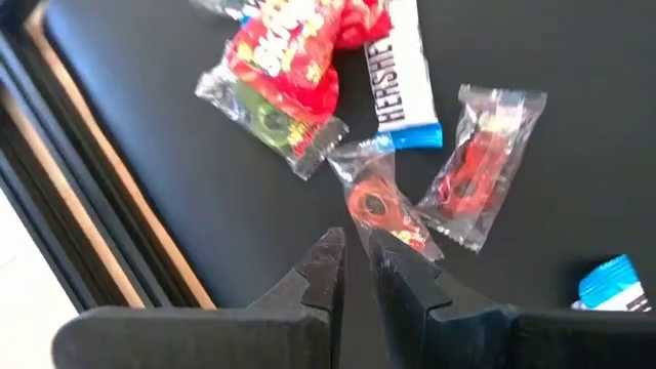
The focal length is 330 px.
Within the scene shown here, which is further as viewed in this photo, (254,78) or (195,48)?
(195,48)

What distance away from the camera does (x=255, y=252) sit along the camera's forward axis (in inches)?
8.03

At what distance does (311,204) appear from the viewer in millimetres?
192

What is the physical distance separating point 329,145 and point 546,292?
0.136 meters

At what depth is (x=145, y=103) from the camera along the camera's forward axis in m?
0.210

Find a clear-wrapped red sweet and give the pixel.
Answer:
[381,208]

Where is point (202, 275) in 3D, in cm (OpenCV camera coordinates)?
(-8.3, 5.7, 21.4)

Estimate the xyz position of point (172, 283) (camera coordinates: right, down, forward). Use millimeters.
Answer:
(-102, 62, 215)

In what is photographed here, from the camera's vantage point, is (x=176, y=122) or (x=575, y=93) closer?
(x=575, y=93)

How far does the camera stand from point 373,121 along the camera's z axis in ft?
0.581

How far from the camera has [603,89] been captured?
5.94 inches

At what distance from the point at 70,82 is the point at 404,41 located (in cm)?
22.1

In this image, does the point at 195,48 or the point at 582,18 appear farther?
the point at 195,48

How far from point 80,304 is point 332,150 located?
0.204 metres

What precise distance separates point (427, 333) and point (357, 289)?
0.428 feet

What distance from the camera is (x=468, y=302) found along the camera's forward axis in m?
0.061

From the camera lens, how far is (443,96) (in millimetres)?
168

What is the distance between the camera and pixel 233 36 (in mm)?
190
